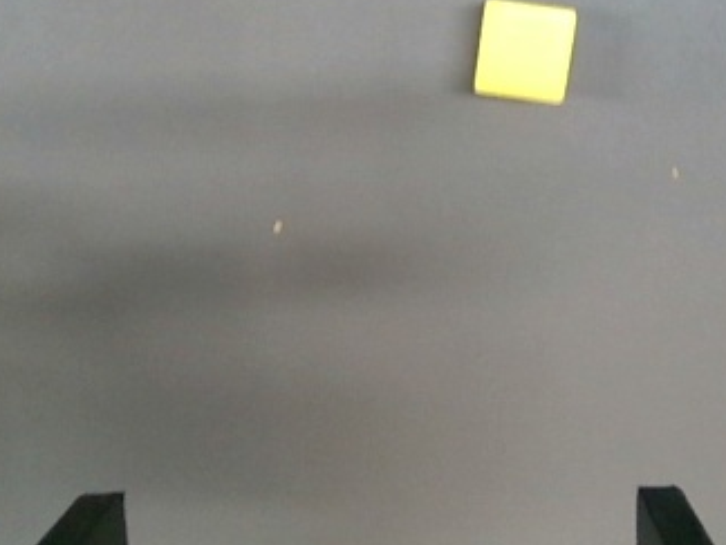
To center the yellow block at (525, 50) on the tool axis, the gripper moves 60 millimetres right and 99 millimetres up.
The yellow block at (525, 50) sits 340 millimetres from the gripper's fingertips.
